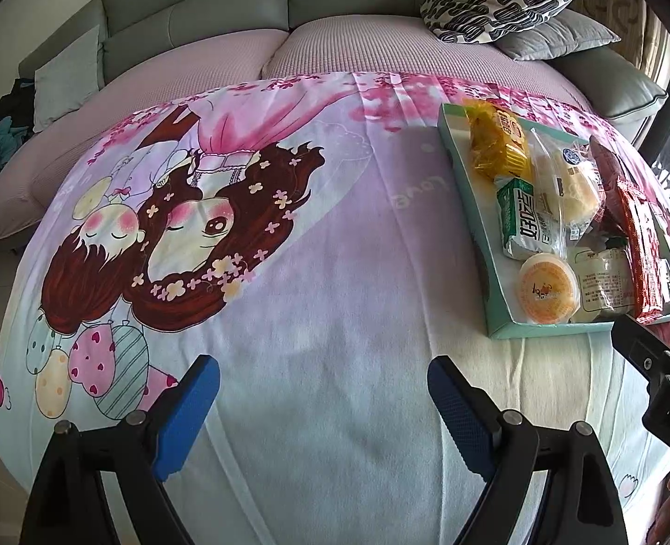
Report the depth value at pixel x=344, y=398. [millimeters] 148 millimeters
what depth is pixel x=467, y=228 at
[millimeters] 200 millimeters
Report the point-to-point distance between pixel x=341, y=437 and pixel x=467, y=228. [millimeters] 168 millimeters
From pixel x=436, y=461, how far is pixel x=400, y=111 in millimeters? 328 millimeters
